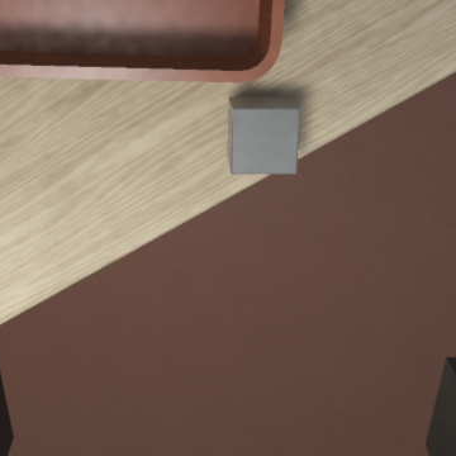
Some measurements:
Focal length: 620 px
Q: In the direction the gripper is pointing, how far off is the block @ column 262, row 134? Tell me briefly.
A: About 11.3 in, forward only.
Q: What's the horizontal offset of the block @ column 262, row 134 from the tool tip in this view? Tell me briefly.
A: Maybe 0.9 in to the right.
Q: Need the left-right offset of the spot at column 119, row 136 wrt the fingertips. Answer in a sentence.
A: It's 2.8 in to the left.
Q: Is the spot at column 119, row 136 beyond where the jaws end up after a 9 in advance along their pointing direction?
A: yes
